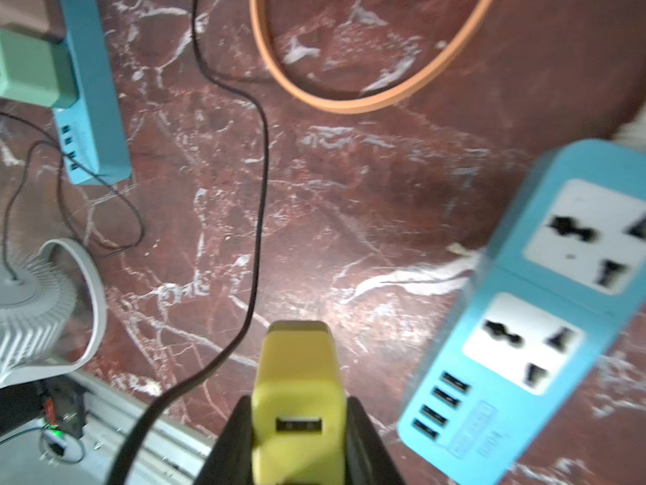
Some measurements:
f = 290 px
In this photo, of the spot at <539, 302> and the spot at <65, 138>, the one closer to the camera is the spot at <539, 302>.
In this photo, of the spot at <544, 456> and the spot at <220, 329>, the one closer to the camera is the spot at <544, 456>.
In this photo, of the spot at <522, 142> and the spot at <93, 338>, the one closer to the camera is the spot at <522, 142>.
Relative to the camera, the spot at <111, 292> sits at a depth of 0.30 metres.
